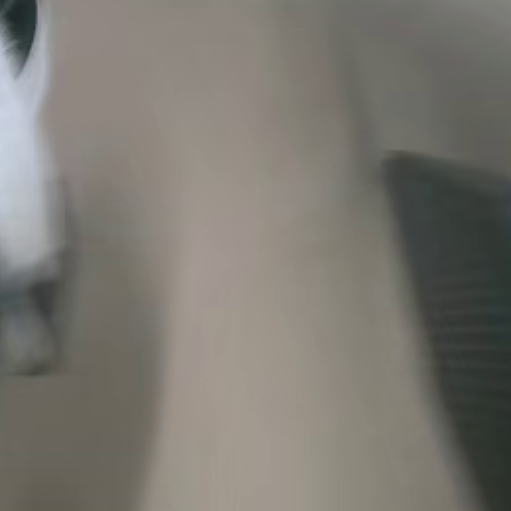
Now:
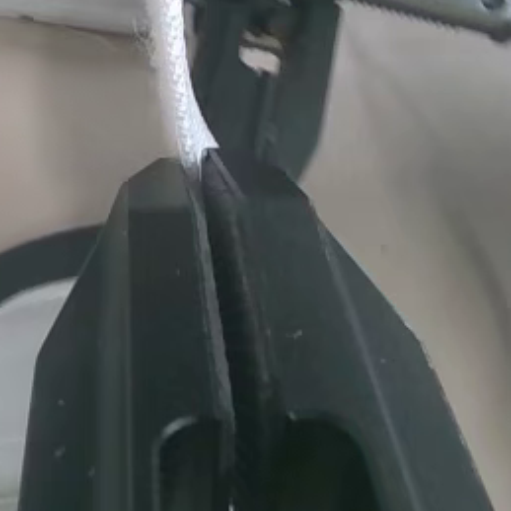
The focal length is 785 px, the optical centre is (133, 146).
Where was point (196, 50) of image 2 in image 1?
out of view
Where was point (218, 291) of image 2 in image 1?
on the gripper
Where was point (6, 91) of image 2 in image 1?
out of view
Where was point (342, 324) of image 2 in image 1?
on the gripper
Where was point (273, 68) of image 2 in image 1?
out of view
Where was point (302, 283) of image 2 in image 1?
on the gripper
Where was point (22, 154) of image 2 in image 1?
out of view
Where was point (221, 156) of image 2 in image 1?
on the gripper
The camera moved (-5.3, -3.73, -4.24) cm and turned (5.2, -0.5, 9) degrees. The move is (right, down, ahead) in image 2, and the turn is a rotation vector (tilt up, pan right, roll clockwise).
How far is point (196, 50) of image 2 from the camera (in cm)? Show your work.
Same point in image 1: out of view, so can't triangulate
Depth ≈ 18.7 cm
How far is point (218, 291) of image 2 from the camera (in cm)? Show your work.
Same point in image 1: it moves with the camera, so can't triangulate
Depth ≈ 6.8 cm
